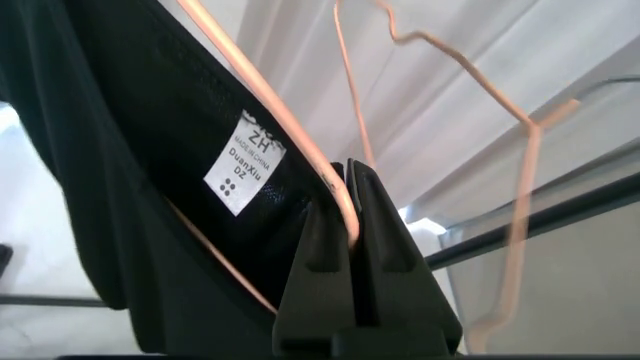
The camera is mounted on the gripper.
The surface at x=434, y=109 and the surface at x=355, y=30 are 12.4 inches apart.
The surface at x=238, y=20 and the surface at x=562, y=338 are 54.5 inches apart.
The surface at x=457, y=305 and the surface at x=400, y=164 are 30.8 inches apart.
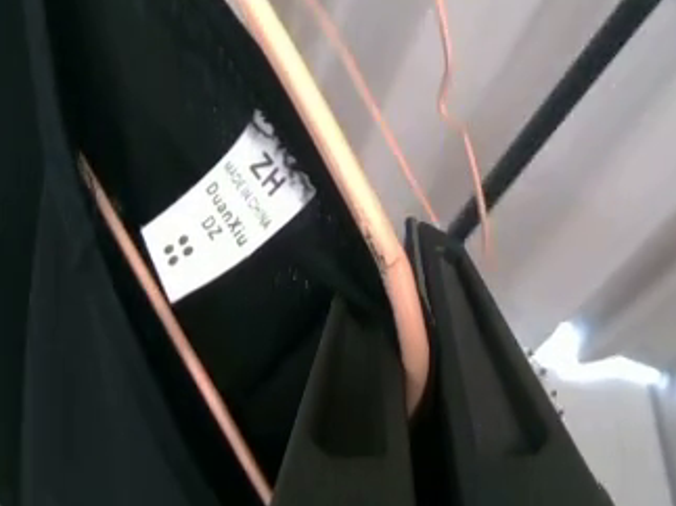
The surface at x=465, y=168 and the surface at x=641, y=136 are 11.2 inches apart.
The surface at x=19, y=80 and the surface at x=185, y=63 are 3.0 inches apart.
The surface at x=570, y=214 and the surface at x=78, y=42 are 44.1 inches apart.
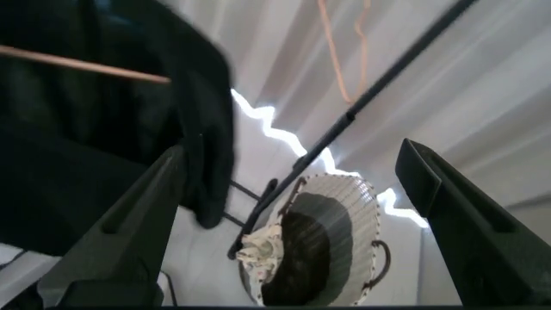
The surface at x=322, y=211 and the surface at x=288, y=46 are 25.1 inches apart.
The surface at x=269, y=297 and the surface at x=501, y=18 are 42.9 inches apart.
The surface at x=230, y=297 and the surface at x=327, y=23 are 40.3 inches apart.
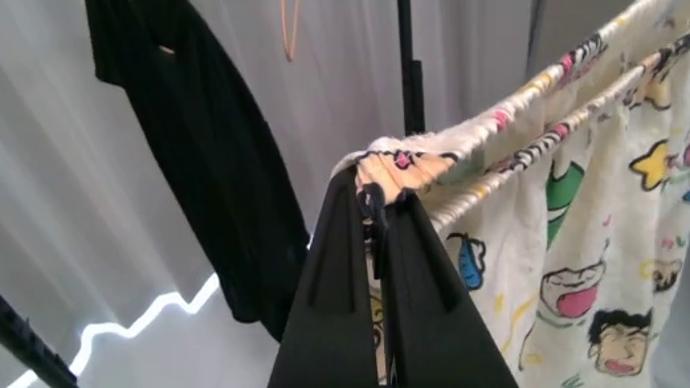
The surface at x=49, y=235 and the surface at x=685, y=319 are 62.7 inches apart.
The surface at x=31, y=39 and the surface at x=72, y=237 are 19.5 inches apart.
The surface at x=122, y=143 and the surface at x=507, y=81 are 51.8 inches apart.
